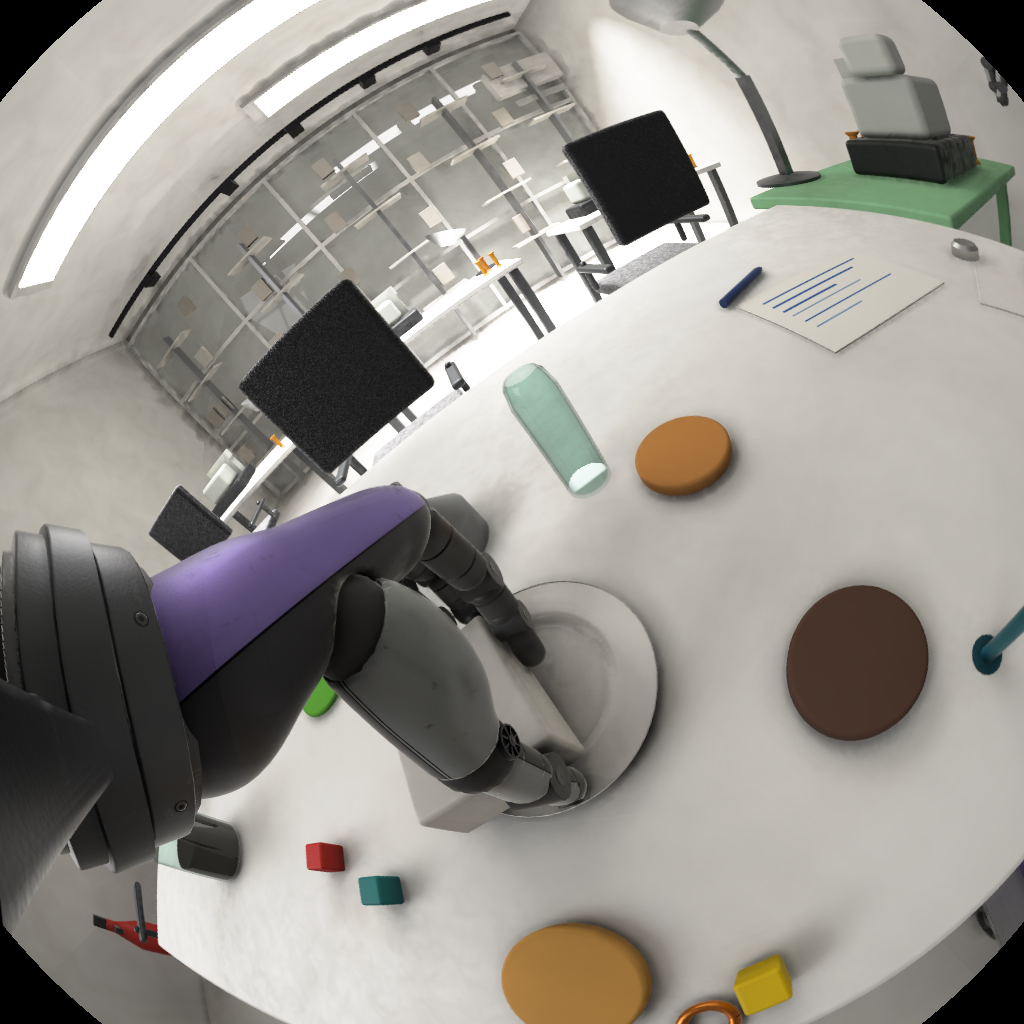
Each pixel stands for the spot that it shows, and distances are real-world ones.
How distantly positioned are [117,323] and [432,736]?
16.418 ft

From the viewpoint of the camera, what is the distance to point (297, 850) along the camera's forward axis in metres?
0.288

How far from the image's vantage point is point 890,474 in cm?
21.7

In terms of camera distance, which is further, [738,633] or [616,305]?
[616,305]

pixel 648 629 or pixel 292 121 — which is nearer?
pixel 648 629

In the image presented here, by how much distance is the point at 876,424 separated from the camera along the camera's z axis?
0.247 metres

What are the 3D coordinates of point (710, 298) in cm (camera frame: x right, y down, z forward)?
(33.1, -35.6, 53.5)

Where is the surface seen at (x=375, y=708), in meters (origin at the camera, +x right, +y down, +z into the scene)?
(-0.046, 0.066, 0.116)

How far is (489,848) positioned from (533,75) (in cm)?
539.7

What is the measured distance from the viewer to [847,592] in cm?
18.6

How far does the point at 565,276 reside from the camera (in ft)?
13.088

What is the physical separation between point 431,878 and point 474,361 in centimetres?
371.9

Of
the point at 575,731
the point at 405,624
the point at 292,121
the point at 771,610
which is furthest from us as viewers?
the point at 292,121

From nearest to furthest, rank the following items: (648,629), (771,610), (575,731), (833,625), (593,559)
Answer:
(833,625), (771,610), (575,731), (648,629), (593,559)

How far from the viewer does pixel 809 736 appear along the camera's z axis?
0.163 m

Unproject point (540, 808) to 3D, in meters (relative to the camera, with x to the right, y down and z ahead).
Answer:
(0.019, 0.202, 0.217)

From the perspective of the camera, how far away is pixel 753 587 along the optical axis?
24.9 cm

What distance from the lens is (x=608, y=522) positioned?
1.222 feet

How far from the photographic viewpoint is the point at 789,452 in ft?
0.966

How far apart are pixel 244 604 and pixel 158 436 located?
498.1 cm

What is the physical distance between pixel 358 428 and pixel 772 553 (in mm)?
1108

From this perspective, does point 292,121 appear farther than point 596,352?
Yes

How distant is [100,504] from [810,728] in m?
4.220
